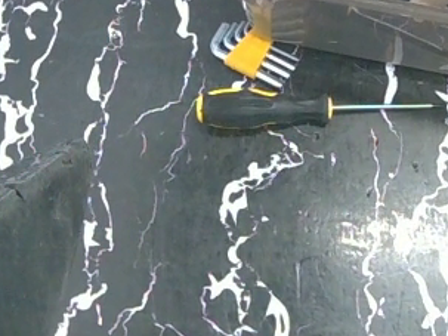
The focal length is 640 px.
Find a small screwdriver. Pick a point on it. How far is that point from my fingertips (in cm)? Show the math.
Where the fingertips would meet: pixel (273, 158), depth ≈ 14.9 cm
Small screwdriver: pixel (232, 108), depth ≈ 39.6 cm
Ahead = object depth - fingertip depth = 39.6 - 14.9 = 24.7 cm
Right of the fingertips ≈ -2.9 cm
Down from the fingertips ≈ -0.1 cm
Straight-line distance = √(ahead² + right² + down²) = √(24.7² + (-2.9)² + (-0.1)²) = 24.9 cm
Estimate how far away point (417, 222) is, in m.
0.39
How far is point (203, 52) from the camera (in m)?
0.44
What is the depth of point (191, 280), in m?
0.38
